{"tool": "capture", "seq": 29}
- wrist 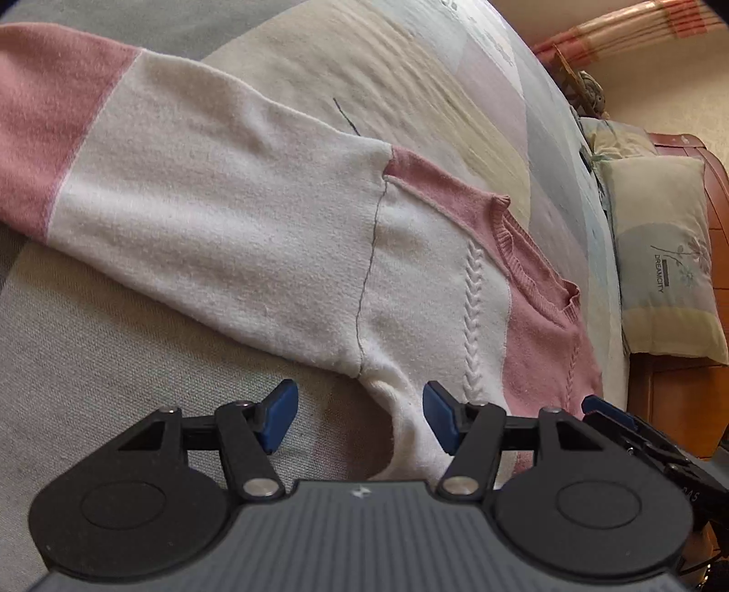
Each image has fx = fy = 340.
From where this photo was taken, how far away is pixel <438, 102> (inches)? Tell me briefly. It's about 11 in away.
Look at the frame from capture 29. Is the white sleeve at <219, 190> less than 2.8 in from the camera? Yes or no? no
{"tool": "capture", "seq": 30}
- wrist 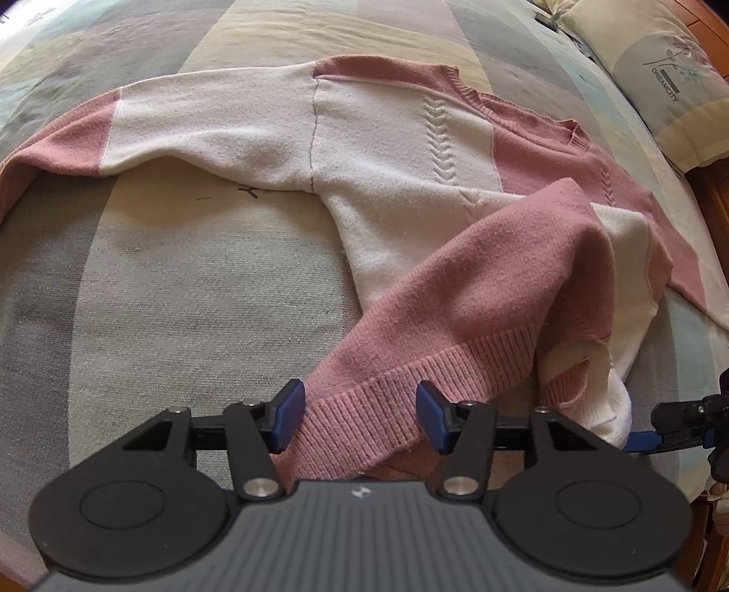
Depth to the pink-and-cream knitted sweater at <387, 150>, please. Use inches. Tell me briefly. Maybe 10 in.
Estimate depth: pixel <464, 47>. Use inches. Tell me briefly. Roughly 14 in.
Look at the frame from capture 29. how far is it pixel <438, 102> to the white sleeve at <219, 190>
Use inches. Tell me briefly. 10 in
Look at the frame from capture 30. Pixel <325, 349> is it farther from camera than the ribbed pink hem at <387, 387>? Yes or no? yes
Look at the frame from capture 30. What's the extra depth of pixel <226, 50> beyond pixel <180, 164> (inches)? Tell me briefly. 2 in.
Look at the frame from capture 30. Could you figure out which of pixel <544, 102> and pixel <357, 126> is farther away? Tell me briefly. Pixel <544, 102> is more distant.
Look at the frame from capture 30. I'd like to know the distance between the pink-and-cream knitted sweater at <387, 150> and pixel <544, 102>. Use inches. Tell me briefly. Straight line: 12 in.
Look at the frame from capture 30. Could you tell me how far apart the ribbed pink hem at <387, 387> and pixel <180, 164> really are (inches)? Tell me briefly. approx 8 in
